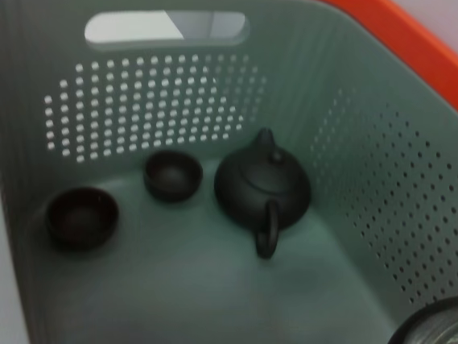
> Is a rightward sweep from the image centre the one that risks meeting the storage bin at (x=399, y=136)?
yes
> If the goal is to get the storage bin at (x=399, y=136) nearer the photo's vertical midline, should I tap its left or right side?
right
